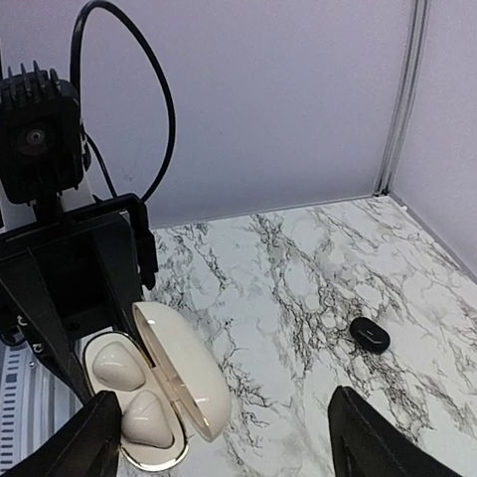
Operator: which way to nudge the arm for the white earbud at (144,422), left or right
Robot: left
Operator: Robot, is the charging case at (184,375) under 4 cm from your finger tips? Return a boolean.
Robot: true
